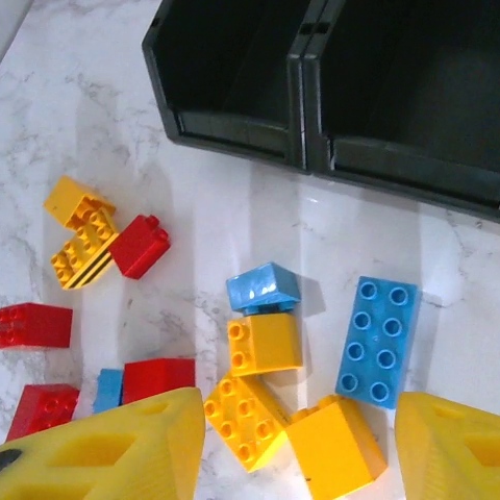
With left and right reversed by mistake, which of the smooth yellow block located at 338,452 or the red cube located at 150,377 would be picked as 'the one on the right'?
the red cube

In the camera view, does sliding the smooth yellow block located at 338,452 toward the red cube located at 150,377 mean moving it right or left?
left

